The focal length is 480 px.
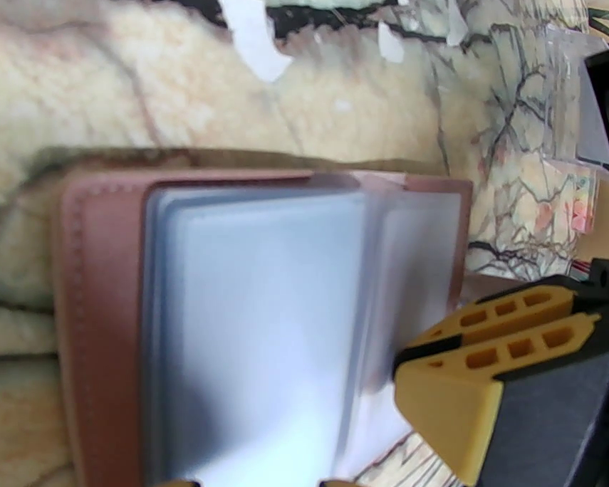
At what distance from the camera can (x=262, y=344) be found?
9.8 centimetres

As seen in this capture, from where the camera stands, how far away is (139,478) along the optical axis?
0.270ft

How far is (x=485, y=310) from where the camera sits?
0.487 ft

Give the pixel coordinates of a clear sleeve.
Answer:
(261, 339)

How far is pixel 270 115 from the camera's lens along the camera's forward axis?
4.06 inches

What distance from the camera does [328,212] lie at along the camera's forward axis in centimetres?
10.5

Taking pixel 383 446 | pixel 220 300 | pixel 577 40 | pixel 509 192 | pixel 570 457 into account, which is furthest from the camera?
pixel 577 40

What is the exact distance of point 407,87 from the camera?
145 millimetres

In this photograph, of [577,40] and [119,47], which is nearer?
[119,47]

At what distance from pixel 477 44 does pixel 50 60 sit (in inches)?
7.12

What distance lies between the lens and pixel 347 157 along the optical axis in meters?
0.13

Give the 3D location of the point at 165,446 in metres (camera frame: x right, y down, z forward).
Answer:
(-0.027, 0.040, 0.084)

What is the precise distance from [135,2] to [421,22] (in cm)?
10.7

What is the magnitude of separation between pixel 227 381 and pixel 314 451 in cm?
4.7

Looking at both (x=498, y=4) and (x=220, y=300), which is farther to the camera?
(x=498, y=4)

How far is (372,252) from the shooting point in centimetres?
12.4

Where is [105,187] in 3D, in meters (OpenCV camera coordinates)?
(-0.031, -0.009, 0.070)

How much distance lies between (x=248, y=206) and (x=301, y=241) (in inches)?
0.67
